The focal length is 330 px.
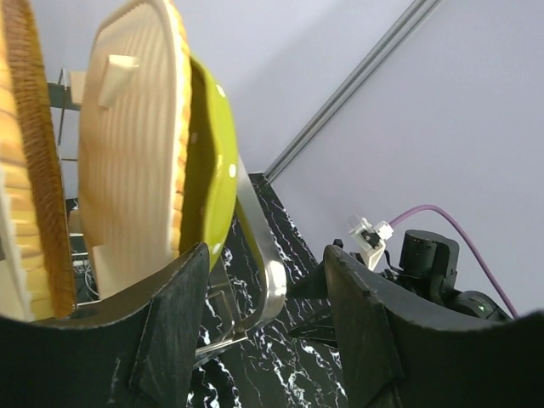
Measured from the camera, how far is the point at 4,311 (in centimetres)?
13.1

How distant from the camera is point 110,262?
0.180 metres

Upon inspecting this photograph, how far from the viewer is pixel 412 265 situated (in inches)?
17.79

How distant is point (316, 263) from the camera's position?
0.896 metres

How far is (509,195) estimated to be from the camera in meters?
0.606

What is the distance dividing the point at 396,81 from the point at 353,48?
122 millimetres

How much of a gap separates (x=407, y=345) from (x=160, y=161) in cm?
12.3

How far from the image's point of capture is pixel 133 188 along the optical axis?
0.524 ft

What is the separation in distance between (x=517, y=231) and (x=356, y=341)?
665mm

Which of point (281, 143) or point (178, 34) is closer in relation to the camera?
point (178, 34)

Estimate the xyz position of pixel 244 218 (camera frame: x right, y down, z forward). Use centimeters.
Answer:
(-2.3, 0.9, 26.0)

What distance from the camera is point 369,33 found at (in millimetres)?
661

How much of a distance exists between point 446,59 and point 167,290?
0.734m

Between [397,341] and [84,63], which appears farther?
[84,63]

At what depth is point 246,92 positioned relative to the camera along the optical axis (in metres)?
0.621

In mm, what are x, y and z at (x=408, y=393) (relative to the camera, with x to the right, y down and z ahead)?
(27, 38, 66)

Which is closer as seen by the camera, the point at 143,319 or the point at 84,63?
the point at 143,319

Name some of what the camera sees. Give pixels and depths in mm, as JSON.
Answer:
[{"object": "wicker plate", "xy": [127, 153], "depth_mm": 161}, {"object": "green plate", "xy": [208, 170], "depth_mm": 173}]
